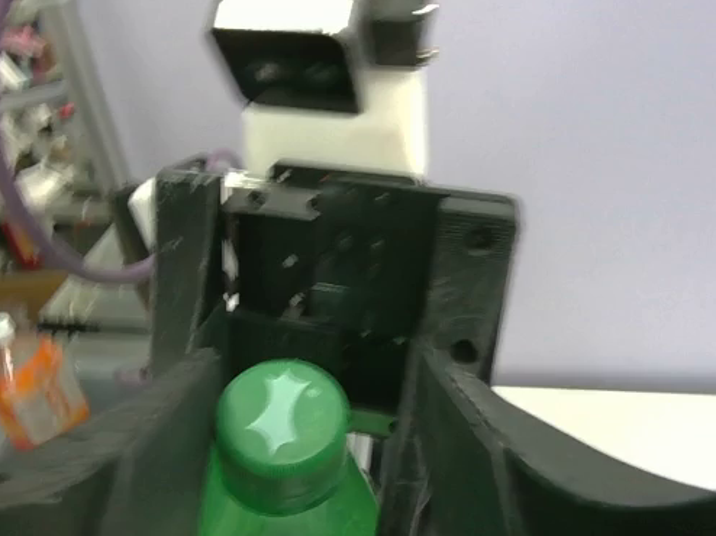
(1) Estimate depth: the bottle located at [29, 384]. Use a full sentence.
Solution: The distance between the lens and the bottle located at [29, 384] is 758 mm.
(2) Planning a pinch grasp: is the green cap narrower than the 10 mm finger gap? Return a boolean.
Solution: false
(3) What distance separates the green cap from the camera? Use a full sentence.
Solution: Looking through the camera, the green cap is about 139 mm away.
